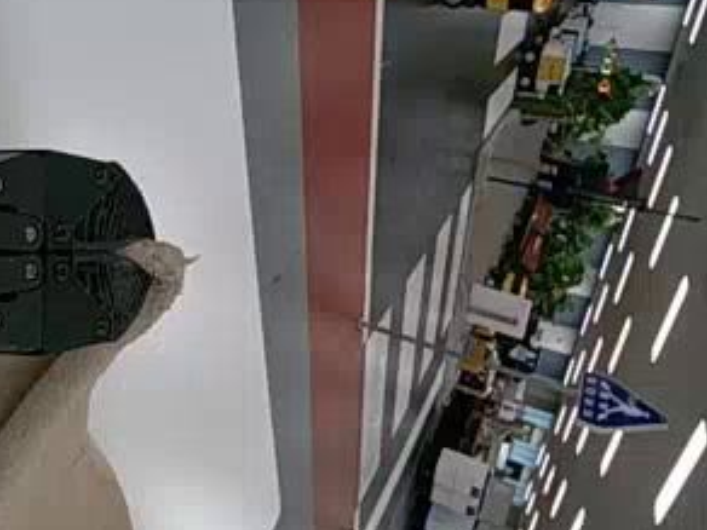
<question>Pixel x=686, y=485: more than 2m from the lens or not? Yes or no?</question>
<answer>Yes</answer>
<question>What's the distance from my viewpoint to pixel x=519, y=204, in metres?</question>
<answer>I'd estimate 11.4m.</answer>
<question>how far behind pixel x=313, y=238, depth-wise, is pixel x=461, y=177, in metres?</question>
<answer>3.2m more distance.</answer>
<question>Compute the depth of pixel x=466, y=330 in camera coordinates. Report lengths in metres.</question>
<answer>9.1m from the camera.</answer>
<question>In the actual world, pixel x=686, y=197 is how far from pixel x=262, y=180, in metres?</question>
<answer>The distance is about 7.2m.</answer>
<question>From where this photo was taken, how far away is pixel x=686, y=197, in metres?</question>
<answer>Around 7.4m.</answer>
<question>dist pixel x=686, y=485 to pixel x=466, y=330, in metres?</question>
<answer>approx 4.8m</answer>
